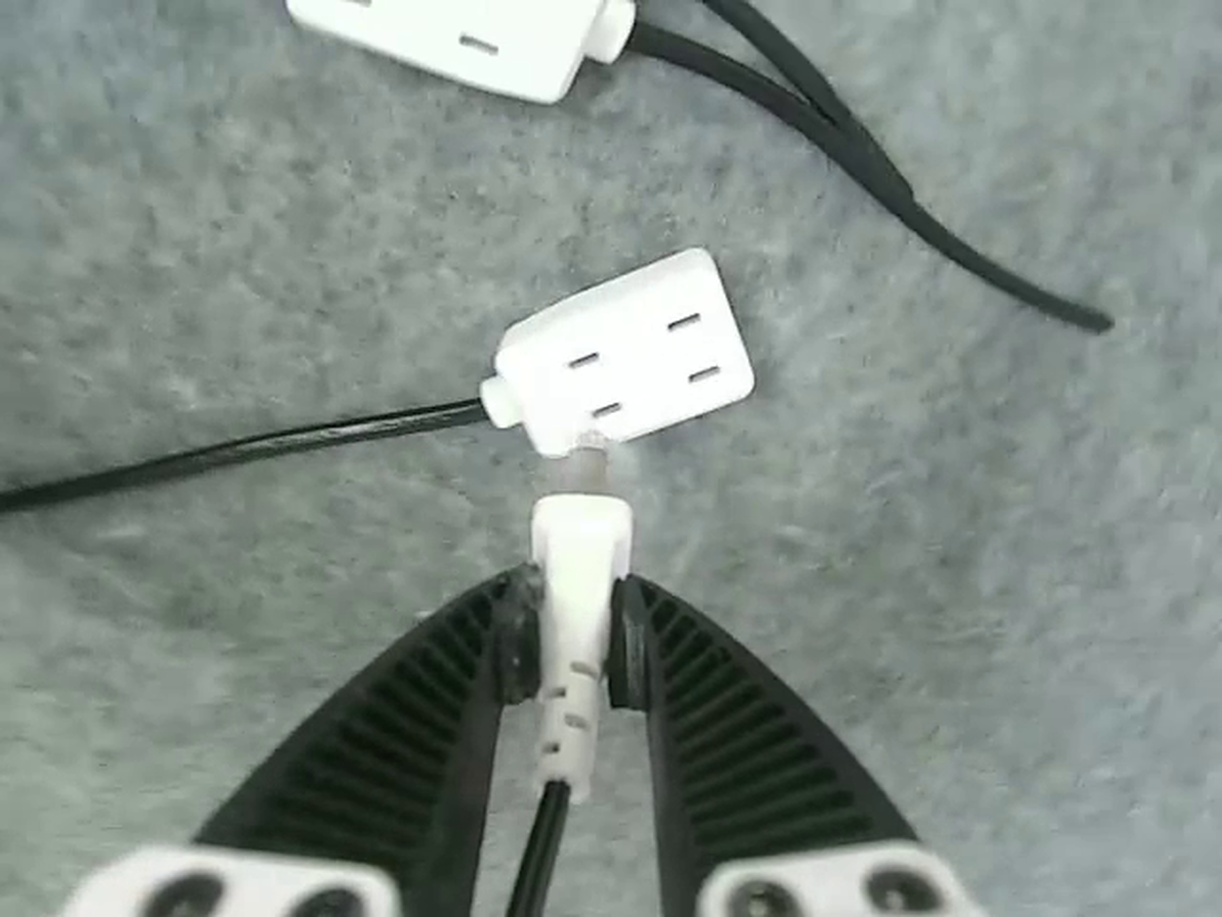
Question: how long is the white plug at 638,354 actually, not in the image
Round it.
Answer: approximately 6 centimeters

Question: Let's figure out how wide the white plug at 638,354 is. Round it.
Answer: approximately 3 centimeters

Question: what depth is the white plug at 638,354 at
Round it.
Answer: approximately 18 centimeters

